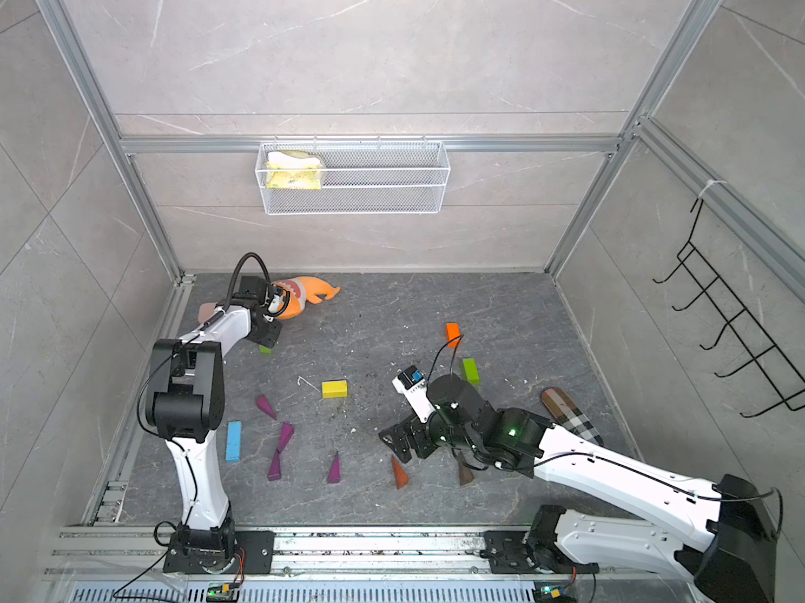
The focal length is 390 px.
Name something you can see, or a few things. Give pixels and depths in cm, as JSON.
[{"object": "yellow rectangular block", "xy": [340, 389], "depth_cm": 95.1}, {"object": "purple wedge block", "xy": [275, 473], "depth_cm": 82.7}, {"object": "aluminium base rail", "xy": [99, 564], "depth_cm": 73.7}, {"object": "dark brown wedge block", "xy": [466, 474], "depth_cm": 82.0}, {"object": "reddish brown wedge block", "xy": [401, 477], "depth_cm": 82.4}, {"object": "yellow white cloth", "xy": [286, 169], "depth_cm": 88.4}]
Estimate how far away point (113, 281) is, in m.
0.957
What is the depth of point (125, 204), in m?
1.015
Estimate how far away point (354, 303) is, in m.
1.151
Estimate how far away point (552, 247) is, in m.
1.206
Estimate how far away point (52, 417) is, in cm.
75.4
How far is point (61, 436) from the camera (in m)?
0.764
